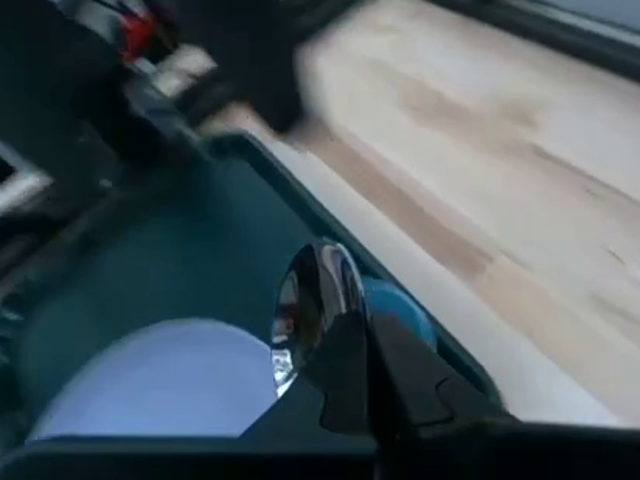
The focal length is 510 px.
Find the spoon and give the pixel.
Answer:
(313, 300)

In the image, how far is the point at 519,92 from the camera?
0.47 metres

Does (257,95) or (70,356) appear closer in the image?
(257,95)

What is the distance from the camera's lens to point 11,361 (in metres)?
0.50

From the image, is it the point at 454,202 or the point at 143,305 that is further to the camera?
the point at 143,305

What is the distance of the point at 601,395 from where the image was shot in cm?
31.0

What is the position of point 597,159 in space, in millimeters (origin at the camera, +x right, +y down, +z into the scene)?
(218, -64, 402)

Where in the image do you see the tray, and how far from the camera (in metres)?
(160, 263), 0.506 metres

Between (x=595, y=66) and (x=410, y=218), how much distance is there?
21.7cm

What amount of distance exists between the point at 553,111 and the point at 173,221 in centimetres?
38.3

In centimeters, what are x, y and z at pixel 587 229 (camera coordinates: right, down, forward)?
(19.6, -0.8, 37.3)

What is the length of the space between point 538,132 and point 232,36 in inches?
14.27

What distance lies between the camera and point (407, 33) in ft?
1.90

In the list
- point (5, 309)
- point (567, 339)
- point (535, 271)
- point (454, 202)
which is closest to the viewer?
point (567, 339)

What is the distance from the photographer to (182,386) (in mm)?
398

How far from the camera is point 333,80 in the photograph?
22.87 inches

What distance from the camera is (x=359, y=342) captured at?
88 mm

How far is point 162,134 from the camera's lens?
58.8 centimetres

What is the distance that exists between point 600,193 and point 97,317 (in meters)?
0.46
